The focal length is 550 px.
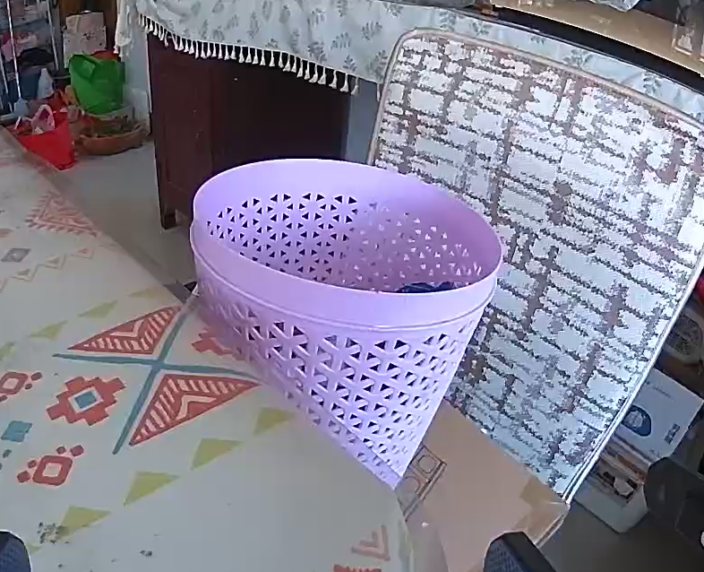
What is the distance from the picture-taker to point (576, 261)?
0.541 metres

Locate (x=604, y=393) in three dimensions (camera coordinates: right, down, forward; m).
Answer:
(0.272, 0.102, 0.537)

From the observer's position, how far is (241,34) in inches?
49.53

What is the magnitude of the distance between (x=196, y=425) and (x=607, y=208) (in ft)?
1.478

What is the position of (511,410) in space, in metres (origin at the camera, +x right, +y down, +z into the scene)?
(0.191, 0.139, 0.619)

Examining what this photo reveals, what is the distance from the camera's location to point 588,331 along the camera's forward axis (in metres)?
0.540

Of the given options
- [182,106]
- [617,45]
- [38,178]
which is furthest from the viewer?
[182,106]

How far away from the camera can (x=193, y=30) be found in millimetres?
1377

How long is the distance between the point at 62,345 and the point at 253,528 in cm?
15.0

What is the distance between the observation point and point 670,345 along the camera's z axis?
3.368 feet

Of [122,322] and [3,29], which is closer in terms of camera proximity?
[122,322]

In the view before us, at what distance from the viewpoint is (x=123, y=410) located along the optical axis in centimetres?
22.6

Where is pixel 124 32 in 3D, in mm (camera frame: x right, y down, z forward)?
(-719, -890, 1616)

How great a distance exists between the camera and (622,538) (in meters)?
1.052

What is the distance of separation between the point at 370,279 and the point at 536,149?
23.1 centimetres

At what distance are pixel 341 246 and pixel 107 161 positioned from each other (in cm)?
242.6

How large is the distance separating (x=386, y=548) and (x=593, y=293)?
0.431 m

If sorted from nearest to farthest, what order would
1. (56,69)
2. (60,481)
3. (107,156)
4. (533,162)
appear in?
(60,481), (533,162), (107,156), (56,69)

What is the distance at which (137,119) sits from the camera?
2848 millimetres

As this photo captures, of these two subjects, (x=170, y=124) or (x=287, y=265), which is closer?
(x=287, y=265)

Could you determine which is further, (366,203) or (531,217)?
(531,217)

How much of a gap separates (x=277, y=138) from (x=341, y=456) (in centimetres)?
159.0

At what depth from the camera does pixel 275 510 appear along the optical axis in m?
0.194
